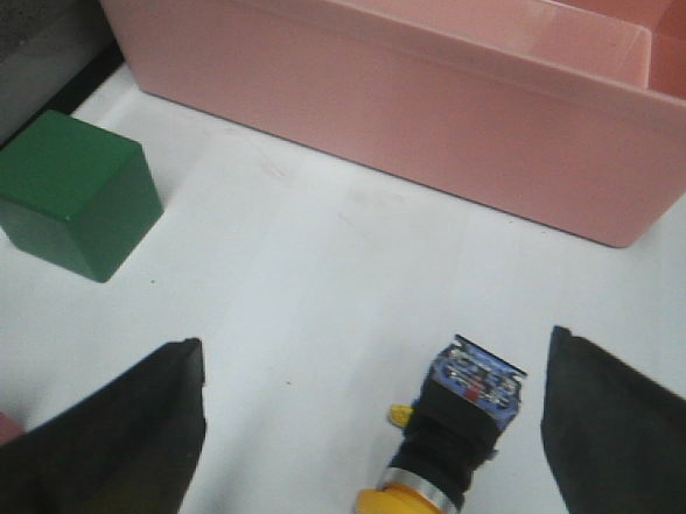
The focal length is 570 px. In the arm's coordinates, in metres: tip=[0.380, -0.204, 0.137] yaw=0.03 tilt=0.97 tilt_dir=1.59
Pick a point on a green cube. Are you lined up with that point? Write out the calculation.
Green cube: at (78, 196)
Spot straight below the gripper: (354, 506)
Error right in the picture ≈ -0.110 m
Error up in the picture ≈ 0.102 m
Picture right, in the arm's axes = (cos(yaw), sin(yaw)) = (cos(0.03), sin(0.03)) = (1.000, 0.030)
Picture up, in the arm's axes = (-sin(yaw), cos(yaw)) = (-0.030, 1.000)
Move = error right · picture right + error up · picture up = -0.110 · (1.000, 0.030) + 0.102 · (-0.030, 1.000) = (-0.113, 0.099) m
Target = tip + move = (0.380, -0.204) + (-0.113, 0.099) = (0.267, -0.105) m
Length of the move = √((-0.113)² + 0.099²) = 0.150 m
Lined up (within 0.02 m)? 0.150 ≥ 0.02, so no
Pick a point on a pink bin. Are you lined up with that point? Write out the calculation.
Pink bin: at (564, 108)
Spot straight below the gripper: (354, 506)
Error right in the picture ≈ 0.079 m
Error up in the picture ≈ 0.144 m
Picture right, in the arm's axes = (cos(yaw), sin(yaw)) = (cos(0.03), sin(0.03)) = (1.000, 0.030)
Picture up, in the arm's axes = (-sin(yaw), cos(yaw)) = (-0.030, 1.000)
Move = error right · picture right + error up · picture up = 0.079 · (1.000, 0.030) + 0.144 · (-0.030, 1.000) = (0.075, 0.146) m
Target = tip + move = (0.380, -0.204) + (0.075, 0.146) = (0.455, -0.058) m
Length of the move = √(0.075² + 0.146²) = 0.164 m
Lined up (within 0.02 m)? 0.164 ≥ 0.02, so no
